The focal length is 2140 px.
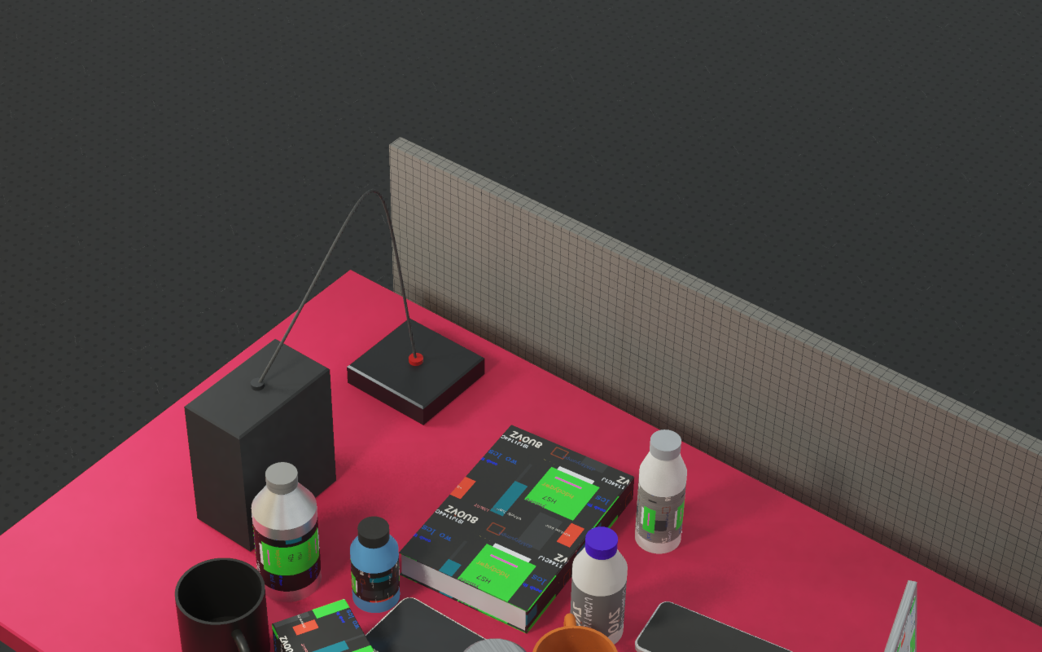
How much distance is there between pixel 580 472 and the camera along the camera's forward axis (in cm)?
218.0

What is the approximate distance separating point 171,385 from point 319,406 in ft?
4.324

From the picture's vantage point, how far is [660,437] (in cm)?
207.4

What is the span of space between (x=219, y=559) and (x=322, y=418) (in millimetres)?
197

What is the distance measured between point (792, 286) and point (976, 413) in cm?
148.5

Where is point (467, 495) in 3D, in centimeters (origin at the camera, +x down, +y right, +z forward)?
(17.0, -5.4, 215.2)

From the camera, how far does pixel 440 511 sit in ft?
7.005

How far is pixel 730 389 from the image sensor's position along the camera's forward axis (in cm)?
230.8

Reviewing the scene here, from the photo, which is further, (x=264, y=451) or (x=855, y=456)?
(x=855, y=456)

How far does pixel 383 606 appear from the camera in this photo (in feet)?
6.796

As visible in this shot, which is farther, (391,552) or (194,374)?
(194,374)

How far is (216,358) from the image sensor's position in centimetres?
344.1

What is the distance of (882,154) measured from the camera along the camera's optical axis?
389.0cm

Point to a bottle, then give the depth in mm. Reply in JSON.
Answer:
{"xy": [661, 495], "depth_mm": 2086}

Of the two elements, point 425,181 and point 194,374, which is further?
point 194,374

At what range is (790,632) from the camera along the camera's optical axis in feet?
6.775

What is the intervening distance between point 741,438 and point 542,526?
31.8 cm

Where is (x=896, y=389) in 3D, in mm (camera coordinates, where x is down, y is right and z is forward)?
(64, 377, 2154)
